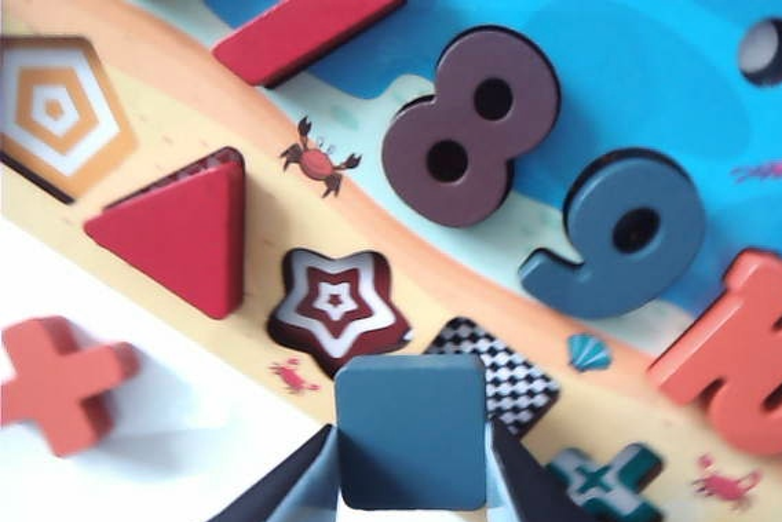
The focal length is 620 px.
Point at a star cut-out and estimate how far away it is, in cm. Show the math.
Position in the image: (333, 307)
Edges: (273, 310), (403, 315)
Apparent size = sqrt((403 - 273)**2 + (315 - 310)**2) = 130 px
Actual size ~ 3.3 cm
Distance = focal length * actual size / apparent size = 620 * 3.3 / 130 = 15.7 cm
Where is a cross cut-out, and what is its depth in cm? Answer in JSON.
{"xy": [605, 485], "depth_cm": 17.5}
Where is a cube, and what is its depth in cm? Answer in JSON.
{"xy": [410, 431], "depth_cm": 11.7}
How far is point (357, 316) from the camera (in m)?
0.16
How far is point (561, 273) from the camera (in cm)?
14.0
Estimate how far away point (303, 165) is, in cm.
14.2
